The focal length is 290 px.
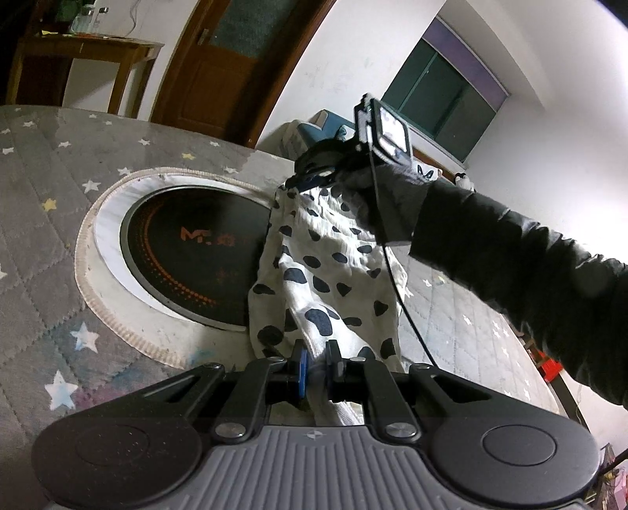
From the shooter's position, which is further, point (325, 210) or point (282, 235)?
point (325, 210)

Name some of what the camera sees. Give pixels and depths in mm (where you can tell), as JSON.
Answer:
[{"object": "round black hob", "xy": [196, 259], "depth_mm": 266}, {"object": "grey star-patterned cover", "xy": [59, 196]}]

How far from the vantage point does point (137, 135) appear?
38.6cm

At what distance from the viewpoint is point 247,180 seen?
1.442 ft

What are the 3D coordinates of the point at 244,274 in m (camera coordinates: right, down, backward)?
(-0.070, -0.003, -0.285)

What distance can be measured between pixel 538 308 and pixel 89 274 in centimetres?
40.9

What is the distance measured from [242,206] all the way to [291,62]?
1.95 metres

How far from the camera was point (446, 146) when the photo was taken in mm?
3280

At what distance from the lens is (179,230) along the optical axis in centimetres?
28.3

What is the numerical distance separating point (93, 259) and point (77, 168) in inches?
6.88

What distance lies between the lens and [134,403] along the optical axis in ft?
0.20

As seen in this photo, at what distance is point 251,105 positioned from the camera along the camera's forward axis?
6.729 ft

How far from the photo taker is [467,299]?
0.53 m

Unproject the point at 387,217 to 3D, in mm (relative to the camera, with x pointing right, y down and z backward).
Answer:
(80, -65, -314)

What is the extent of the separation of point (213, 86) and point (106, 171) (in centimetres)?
213.2

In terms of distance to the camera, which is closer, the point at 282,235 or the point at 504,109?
the point at 282,235

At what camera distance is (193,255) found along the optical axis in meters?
0.27

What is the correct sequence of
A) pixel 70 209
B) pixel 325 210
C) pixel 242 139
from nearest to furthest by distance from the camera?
pixel 70 209 < pixel 325 210 < pixel 242 139
